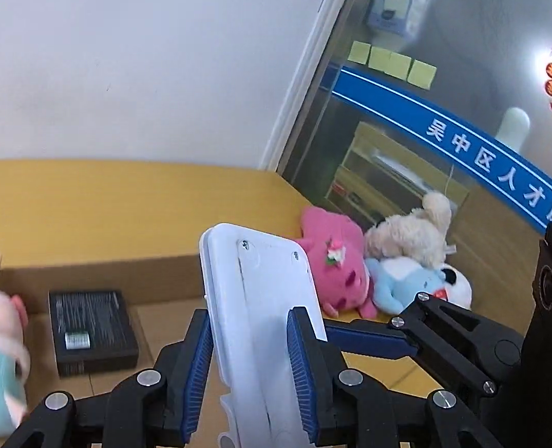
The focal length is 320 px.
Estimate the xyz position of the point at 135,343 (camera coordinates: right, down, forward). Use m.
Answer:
(-0.160, 0.138, 0.319)

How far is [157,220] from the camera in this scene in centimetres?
61.8

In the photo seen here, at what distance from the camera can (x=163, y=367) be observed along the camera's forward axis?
85mm

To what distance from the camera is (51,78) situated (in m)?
0.546

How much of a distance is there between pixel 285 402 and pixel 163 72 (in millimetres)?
818

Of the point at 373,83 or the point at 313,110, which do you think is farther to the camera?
the point at 313,110

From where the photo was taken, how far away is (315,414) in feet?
0.226

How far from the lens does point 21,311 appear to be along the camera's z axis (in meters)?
0.254

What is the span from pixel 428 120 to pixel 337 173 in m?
0.366

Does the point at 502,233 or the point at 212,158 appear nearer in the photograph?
the point at 502,233

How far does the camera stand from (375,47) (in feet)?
2.851

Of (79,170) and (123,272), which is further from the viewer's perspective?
(79,170)

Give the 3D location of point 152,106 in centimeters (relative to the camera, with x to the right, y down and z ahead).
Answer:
(-32.3, -31.8, 75.7)

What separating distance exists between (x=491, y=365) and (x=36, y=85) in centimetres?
87.9

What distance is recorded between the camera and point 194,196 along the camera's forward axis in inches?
30.04

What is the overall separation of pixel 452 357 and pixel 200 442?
0.291 m

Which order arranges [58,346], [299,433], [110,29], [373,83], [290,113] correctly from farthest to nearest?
[290,113] → [373,83] → [110,29] → [58,346] → [299,433]

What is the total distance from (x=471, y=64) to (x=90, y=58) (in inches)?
37.89

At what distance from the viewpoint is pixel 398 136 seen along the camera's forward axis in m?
0.852

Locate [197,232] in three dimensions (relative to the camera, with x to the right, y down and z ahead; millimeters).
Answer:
(-161, 17, 641)

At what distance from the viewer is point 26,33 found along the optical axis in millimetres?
440

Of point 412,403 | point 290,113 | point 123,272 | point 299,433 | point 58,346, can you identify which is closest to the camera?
point 412,403

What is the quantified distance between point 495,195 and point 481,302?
0.897 feet
